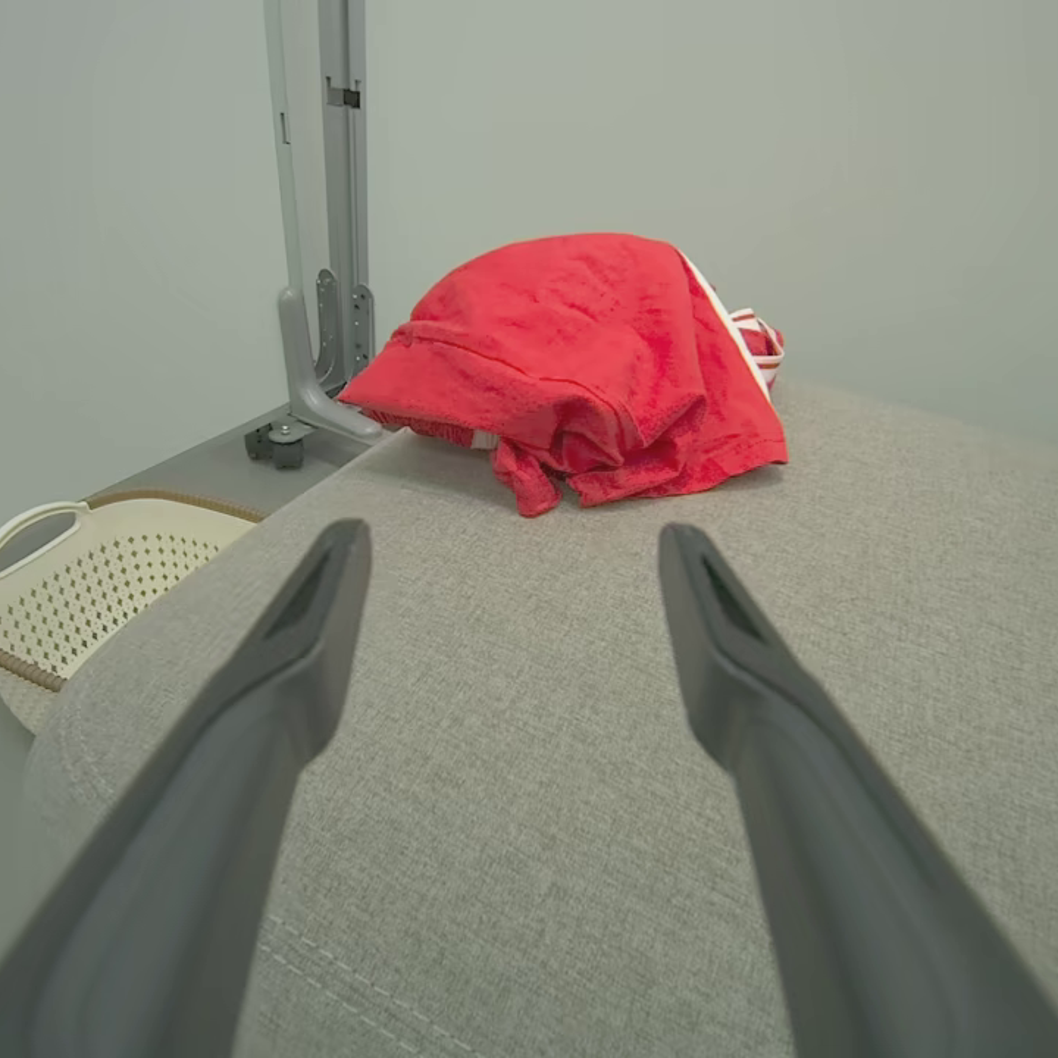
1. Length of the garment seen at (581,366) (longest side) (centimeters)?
approx. 22.2 cm
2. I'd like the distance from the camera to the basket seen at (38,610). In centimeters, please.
approx. 65.1 cm
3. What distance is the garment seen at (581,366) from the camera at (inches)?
approx. 13.3 in
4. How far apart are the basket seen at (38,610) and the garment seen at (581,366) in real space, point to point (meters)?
approx. 0.578 m
